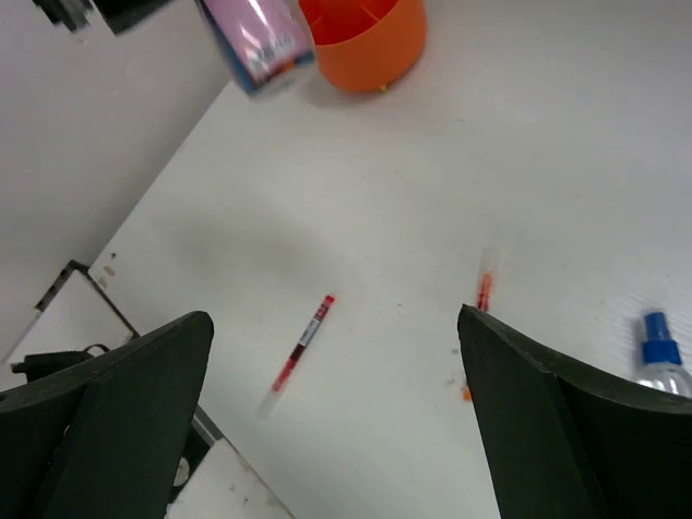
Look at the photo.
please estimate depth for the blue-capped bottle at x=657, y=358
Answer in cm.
29.8 cm
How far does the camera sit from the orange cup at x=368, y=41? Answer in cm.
46.0 cm
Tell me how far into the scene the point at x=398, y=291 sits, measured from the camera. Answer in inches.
16.8 in
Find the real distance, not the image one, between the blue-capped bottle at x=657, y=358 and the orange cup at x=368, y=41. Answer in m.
0.395 m
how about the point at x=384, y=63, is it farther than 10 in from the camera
yes
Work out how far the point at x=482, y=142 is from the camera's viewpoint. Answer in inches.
17.7 in
